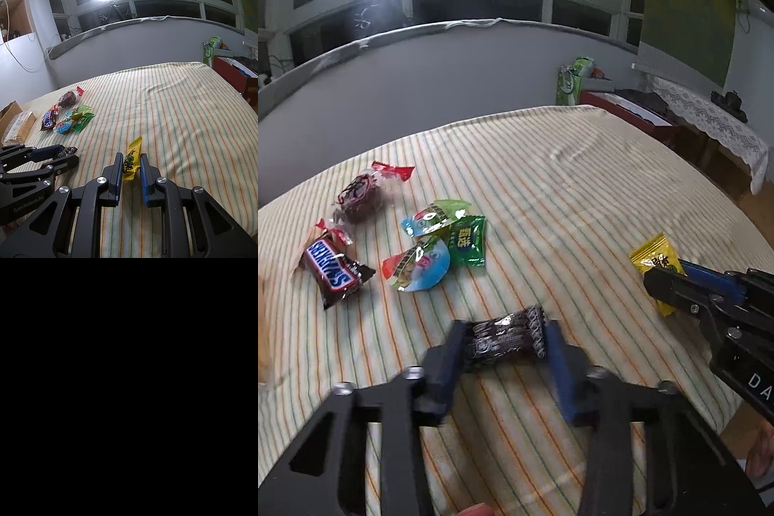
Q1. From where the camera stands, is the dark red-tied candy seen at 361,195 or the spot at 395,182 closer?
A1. Comparing the dark red-tied candy seen at 361,195 and the spot at 395,182, the smaller distance from the camera belongs to the dark red-tied candy seen at 361,195.

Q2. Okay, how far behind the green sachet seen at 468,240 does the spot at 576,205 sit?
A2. From the camera, the spot at 576,205 is more distant than the green sachet seen at 468,240 by 33 mm.

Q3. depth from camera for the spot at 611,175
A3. The spot at 611,175 appears at a camera distance of 219 mm.

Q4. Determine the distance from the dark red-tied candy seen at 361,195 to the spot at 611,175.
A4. The segment joining the dark red-tied candy seen at 361,195 and the spot at 611,175 has a length of 223 mm.

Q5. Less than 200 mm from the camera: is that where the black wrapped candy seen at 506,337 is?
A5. Yes

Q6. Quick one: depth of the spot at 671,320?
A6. The z-distance from the camera to the spot at 671,320 is 125 mm.

